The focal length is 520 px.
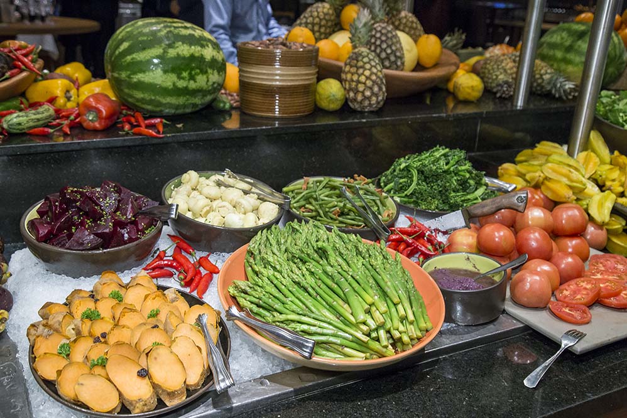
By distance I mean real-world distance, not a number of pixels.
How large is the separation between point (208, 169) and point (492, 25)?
6.62 m

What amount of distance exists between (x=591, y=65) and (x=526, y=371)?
71.4 inches

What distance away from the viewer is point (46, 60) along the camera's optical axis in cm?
601

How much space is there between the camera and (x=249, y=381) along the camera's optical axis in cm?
151

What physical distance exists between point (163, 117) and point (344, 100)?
105 cm

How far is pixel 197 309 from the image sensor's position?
1551 mm

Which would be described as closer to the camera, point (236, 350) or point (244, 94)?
point (236, 350)

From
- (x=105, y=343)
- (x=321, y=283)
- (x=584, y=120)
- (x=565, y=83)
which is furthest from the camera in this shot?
(x=565, y=83)

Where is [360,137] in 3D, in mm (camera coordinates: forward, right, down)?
(3002, 268, -412)

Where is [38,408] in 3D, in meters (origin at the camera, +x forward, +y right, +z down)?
(1.38, -0.72, 0.53)

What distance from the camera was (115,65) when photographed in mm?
2598

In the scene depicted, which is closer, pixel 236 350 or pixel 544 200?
pixel 236 350

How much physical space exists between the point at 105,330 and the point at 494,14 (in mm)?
7863

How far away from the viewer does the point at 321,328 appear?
1.50 metres

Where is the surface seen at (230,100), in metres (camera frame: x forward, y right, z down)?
(3.11, -0.49, -0.65)

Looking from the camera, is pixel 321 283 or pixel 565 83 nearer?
pixel 321 283

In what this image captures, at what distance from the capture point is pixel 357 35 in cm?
318

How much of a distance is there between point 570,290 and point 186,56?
203 cm

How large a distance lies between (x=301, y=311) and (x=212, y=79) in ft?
5.36

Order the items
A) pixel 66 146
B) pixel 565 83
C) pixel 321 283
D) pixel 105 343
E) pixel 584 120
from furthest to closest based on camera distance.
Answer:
pixel 565 83 > pixel 584 120 > pixel 66 146 > pixel 321 283 > pixel 105 343

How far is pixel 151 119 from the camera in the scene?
261cm

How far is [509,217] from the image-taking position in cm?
232

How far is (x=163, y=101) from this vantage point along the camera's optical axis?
104 inches
